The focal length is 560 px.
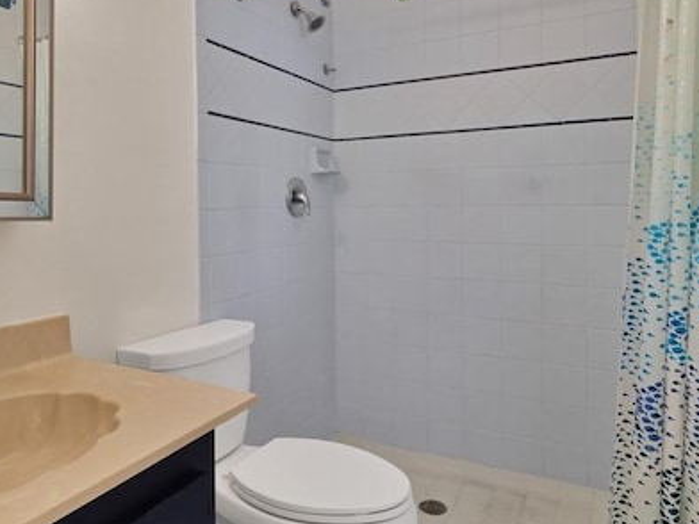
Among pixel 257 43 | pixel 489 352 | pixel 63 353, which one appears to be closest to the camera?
pixel 63 353

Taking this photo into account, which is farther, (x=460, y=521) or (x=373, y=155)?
(x=373, y=155)

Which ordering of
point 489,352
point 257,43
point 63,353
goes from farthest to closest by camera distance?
point 489,352, point 257,43, point 63,353

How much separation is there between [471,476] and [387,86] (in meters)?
1.69

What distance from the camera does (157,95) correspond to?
59.8 inches

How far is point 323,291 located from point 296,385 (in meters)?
0.45

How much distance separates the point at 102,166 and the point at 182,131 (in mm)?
344

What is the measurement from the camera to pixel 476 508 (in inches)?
86.8

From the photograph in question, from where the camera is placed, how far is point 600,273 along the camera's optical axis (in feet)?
7.31

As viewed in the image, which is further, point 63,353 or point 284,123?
point 284,123

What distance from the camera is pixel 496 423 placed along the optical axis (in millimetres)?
2452

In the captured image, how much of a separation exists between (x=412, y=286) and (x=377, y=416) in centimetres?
64

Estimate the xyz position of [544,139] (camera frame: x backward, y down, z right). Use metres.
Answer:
(-2.26, -0.48, 0.76)

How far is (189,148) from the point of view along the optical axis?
1661 mm

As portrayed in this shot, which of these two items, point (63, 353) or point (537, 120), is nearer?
point (63, 353)

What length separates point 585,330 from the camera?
2275mm

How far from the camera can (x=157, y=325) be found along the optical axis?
1565mm

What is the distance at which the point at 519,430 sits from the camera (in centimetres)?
241

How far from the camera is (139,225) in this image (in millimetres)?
1483

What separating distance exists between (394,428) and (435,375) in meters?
0.33

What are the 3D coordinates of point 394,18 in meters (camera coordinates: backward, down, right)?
(-2.46, -1.08, 0.20)

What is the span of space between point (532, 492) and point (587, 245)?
3.22 feet

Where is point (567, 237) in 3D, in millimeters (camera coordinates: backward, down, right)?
(-2269, -100, 836)
